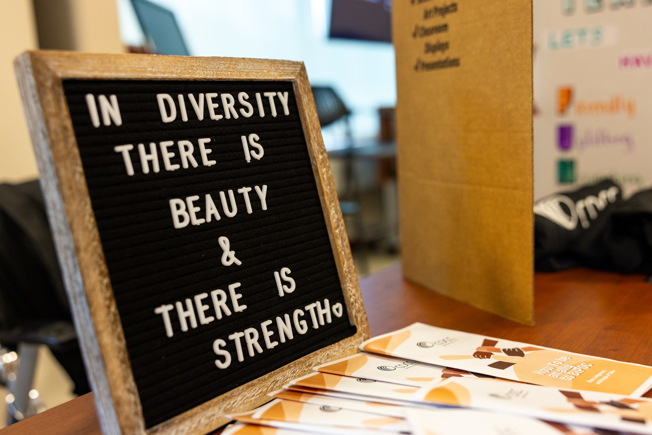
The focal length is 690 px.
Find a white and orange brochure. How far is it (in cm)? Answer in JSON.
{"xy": [390, 369], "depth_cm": 51.4}
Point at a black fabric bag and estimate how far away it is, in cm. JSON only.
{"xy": [575, 227], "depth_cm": 77.7}
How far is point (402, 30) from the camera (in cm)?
73.5
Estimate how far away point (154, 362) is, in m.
0.453
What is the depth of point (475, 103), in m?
0.642
